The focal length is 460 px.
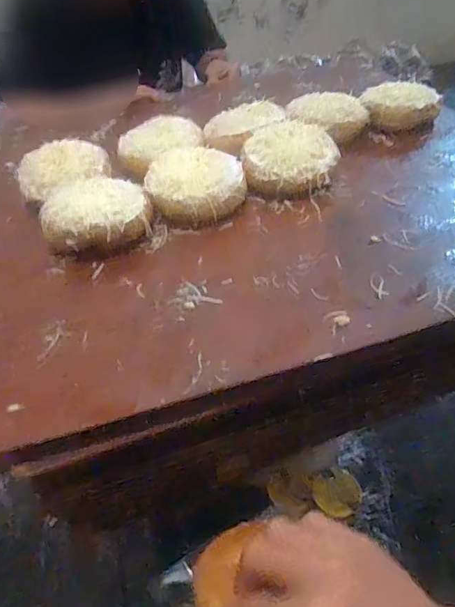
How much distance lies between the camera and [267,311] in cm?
35.4

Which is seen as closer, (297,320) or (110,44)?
(297,320)

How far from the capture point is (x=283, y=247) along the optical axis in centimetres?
40.9

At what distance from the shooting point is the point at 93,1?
92.4 cm

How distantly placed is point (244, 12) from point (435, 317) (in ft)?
6.694

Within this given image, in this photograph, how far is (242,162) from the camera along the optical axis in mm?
476

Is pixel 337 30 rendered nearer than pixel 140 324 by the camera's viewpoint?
No

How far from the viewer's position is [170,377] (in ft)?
1.031

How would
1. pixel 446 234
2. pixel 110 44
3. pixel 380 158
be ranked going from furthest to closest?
pixel 110 44, pixel 380 158, pixel 446 234

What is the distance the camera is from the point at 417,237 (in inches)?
15.78

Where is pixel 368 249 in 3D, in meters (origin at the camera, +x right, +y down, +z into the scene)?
(0.123, -0.047, 0.401)

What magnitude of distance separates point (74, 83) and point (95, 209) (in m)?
0.728

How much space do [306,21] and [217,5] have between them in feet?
1.380

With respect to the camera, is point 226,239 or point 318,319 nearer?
point 318,319

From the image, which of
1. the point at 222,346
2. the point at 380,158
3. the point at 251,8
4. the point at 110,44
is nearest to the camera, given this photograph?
the point at 222,346

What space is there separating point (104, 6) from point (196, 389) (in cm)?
93.7

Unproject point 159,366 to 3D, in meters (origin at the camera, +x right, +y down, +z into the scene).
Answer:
(-0.047, 0.044, 0.324)

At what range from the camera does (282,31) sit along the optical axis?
205.5 centimetres

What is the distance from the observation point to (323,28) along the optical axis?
6.896 feet

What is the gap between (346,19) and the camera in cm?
212.0

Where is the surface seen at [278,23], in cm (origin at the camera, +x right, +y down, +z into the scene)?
(22.3, -122.8, 202.5)

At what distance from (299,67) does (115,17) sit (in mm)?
1125

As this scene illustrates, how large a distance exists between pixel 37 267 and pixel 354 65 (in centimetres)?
181.8
